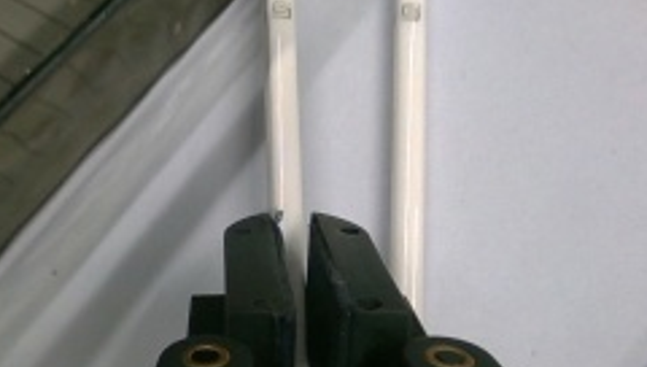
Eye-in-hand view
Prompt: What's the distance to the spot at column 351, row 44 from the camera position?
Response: 153 mm.

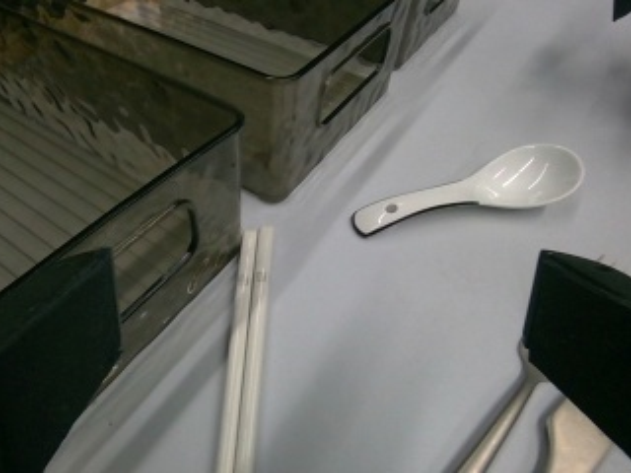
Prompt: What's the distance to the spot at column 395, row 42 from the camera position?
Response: 280 mm.

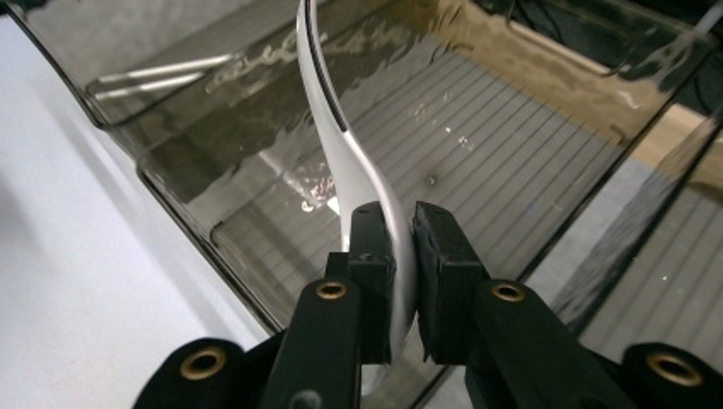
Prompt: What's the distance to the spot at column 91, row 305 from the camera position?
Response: 210 mm.

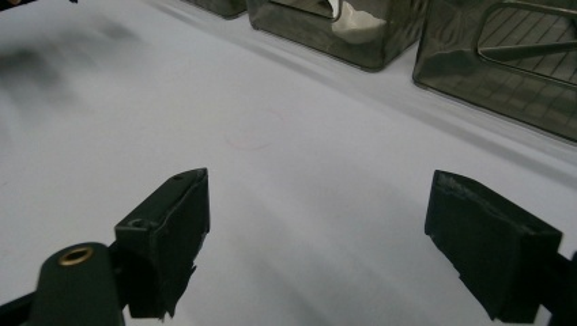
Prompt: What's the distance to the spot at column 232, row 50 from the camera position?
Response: 261 mm.

